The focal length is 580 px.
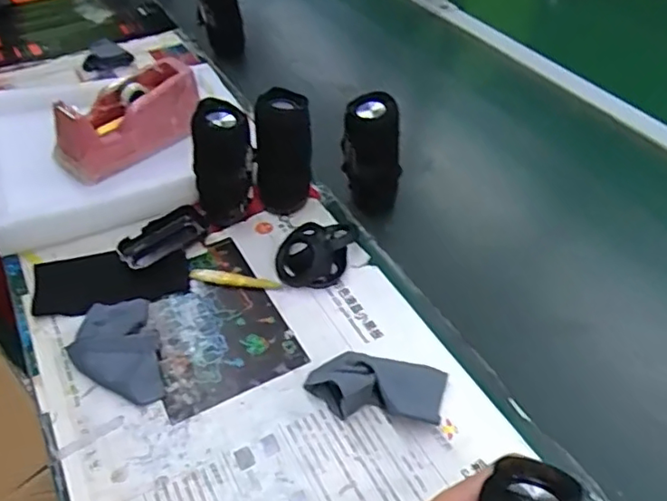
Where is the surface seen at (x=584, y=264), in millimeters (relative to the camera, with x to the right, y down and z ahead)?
(390, 22, 900)

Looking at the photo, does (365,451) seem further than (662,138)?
No

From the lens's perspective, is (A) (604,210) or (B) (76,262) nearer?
(B) (76,262)

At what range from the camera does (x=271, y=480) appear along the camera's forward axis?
0.501 metres

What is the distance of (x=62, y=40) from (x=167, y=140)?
2.000 ft

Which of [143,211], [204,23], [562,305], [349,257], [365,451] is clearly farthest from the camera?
[204,23]

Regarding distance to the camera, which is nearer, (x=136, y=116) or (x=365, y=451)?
(x=365, y=451)

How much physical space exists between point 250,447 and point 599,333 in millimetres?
568

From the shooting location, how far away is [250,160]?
694mm

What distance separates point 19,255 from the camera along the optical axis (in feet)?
2.281

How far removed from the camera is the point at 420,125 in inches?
59.21

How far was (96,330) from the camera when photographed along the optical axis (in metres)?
0.599

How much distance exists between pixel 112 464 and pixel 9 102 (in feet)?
1.953

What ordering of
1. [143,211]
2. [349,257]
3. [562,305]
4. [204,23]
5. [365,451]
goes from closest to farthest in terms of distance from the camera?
[365,451] → [349,257] → [143,211] → [562,305] → [204,23]

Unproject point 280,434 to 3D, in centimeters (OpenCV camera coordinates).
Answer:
(-4.9, 16.8, 53.0)

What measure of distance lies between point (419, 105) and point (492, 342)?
82.9 cm

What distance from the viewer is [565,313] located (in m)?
0.850

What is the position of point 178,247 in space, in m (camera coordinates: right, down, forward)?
(-0.185, -0.003, 0.692)

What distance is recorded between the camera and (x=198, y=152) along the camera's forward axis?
2.192ft

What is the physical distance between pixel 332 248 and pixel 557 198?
469 millimetres

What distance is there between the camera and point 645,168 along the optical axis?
90.2 centimetres

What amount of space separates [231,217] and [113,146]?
0.201 meters

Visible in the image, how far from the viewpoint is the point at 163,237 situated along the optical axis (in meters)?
0.707
